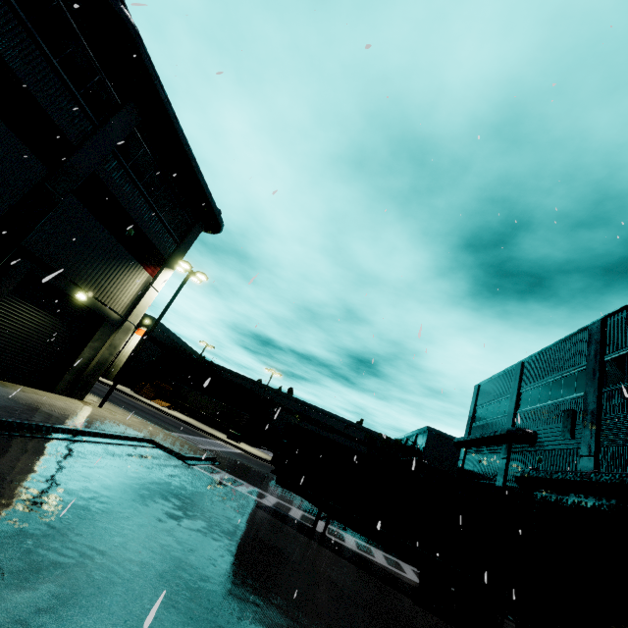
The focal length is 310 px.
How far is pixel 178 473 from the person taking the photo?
1266 centimetres

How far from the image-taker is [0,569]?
3979 millimetres

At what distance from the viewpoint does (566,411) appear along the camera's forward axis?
682 inches

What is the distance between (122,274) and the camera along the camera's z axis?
17391 millimetres

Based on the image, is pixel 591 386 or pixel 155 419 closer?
pixel 591 386

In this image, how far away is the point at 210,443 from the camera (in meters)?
28.5

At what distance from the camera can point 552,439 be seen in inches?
708

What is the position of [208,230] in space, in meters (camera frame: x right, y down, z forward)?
(-7.74, -6.16, 23.05)

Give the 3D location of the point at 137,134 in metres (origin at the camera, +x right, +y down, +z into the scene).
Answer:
(-8.69, -8.84, 15.49)

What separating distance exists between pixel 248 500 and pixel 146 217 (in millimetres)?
15570

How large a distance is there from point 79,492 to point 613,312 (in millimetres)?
23411

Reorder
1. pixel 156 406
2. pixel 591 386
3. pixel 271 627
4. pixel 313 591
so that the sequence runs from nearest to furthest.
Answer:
pixel 271 627 < pixel 313 591 < pixel 591 386 < pixel 156 406

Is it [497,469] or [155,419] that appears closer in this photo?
[497,469]

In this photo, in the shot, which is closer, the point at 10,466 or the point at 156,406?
the point at 10,466

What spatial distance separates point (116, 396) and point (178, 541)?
29169 mm

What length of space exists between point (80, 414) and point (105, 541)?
10476 mm

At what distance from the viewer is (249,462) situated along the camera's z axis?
27391 millimetres

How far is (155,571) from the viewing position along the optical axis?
5.43 metres

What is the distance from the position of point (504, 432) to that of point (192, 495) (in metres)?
20.0

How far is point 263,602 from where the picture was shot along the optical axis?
19.7 feet

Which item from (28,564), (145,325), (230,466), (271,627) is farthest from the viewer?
(145,325)

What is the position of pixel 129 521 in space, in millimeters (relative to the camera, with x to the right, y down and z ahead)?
(-3997, 4485, 6785)

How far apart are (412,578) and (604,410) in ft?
39.0
